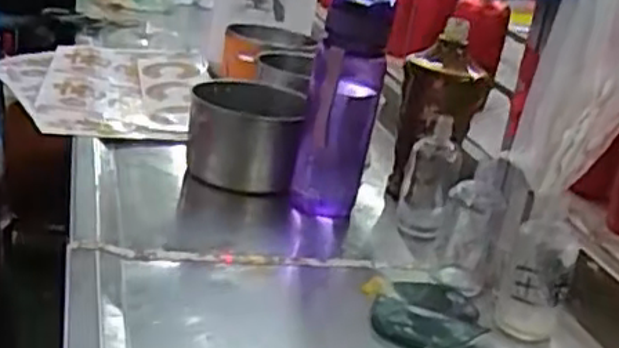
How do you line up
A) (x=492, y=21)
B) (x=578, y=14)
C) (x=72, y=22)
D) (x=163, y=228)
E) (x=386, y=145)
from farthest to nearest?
1. (x=72, y=22)
2. (x=492, y=21)
3. (x=386, y=145)
4. (x=163, y=228)
5. (x=578, y=14)

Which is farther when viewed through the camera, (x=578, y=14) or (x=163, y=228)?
(x=163, y=228)

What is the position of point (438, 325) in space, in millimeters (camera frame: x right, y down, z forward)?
(103, 121, 641)

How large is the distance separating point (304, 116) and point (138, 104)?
0.293m

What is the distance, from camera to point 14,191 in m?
1.289

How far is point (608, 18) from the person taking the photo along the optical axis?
59.1 centimetres

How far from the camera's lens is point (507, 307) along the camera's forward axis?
0.669 meters

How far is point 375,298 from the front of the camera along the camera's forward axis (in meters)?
0.678

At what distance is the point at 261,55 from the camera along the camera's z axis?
1061 millimetres

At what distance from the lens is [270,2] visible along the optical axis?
115.5 centimetres

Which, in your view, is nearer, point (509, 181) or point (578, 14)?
point (578, 14)

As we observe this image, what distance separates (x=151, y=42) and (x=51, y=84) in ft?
1.325

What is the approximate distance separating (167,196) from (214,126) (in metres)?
0.084

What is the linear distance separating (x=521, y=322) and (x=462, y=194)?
0.125 m

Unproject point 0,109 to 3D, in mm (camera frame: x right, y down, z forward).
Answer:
(-433, -89, 1169)

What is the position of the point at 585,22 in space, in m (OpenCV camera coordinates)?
(0.201, -0.110, 0.592)

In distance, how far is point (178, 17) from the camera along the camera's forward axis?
4.977 ft

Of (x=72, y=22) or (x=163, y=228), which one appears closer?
(x=163, y=228)

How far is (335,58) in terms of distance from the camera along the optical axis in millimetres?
801

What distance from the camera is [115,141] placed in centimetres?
93.4

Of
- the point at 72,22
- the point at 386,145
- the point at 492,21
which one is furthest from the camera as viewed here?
the point at 72,22

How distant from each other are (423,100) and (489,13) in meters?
0.389

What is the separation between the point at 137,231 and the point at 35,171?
0.549 metres
